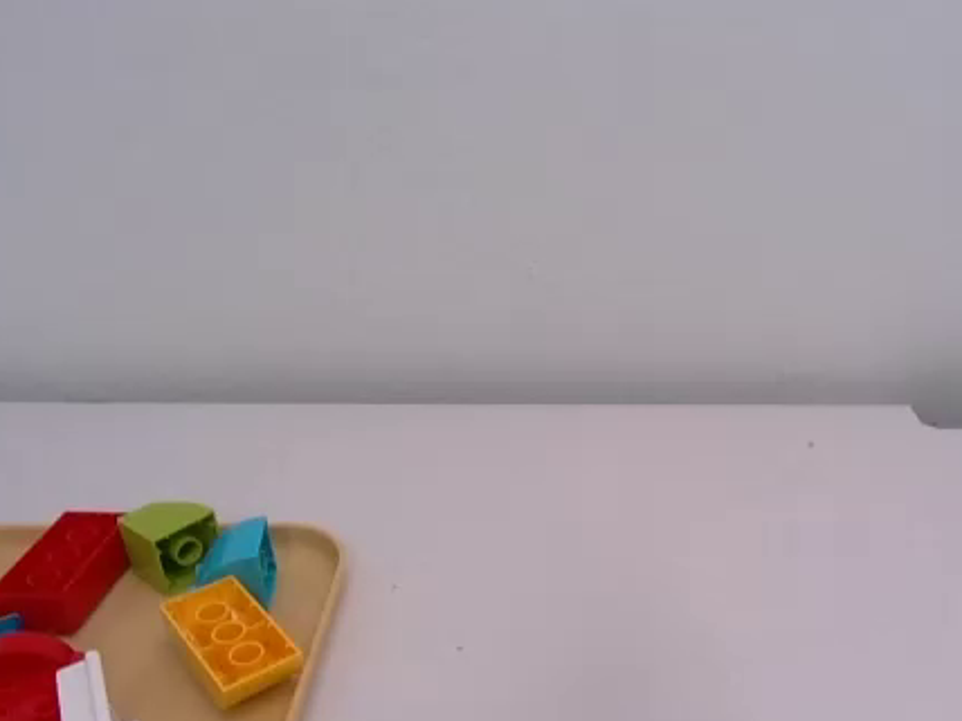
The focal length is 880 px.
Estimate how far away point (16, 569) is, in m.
0.376
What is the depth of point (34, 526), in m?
0.431
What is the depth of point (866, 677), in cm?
36.4
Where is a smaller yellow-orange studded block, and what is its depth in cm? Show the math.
Position in the image: (234, 636)
Endpoints: (189, 662), (271, 615)
Size in pixels = sqrt((271 - 189)**2 + (662 - 615)**2) = 95 px
Physical size ~ 3.5 cm
Depth = focal length * physical size / size in pixels = 880 * 3.5 / 95 = 32.4 cm
